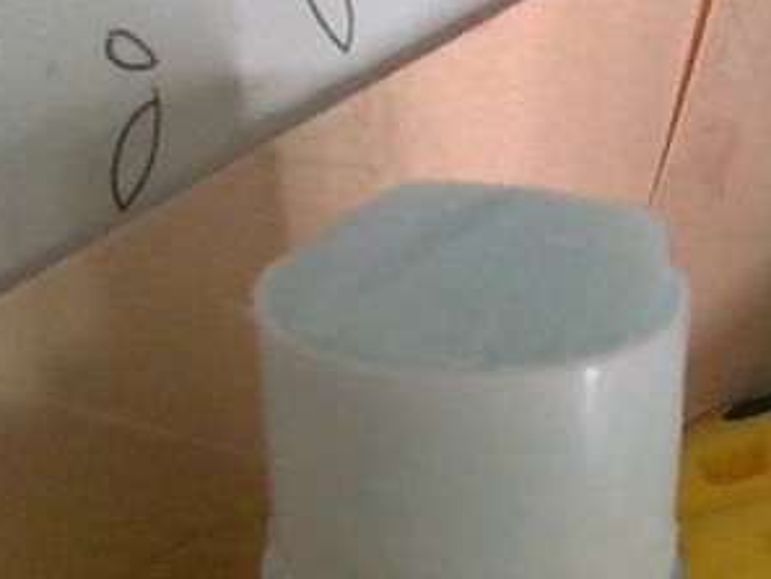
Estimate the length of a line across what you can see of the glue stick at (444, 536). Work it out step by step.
Real size: about 2.2 cm
Edge pixels: (271, 536), (676, 536)
Size in pixels = 676 - 271 = 405 px
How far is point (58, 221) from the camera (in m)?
0.07
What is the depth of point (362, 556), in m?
0.05
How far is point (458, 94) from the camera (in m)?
0.09
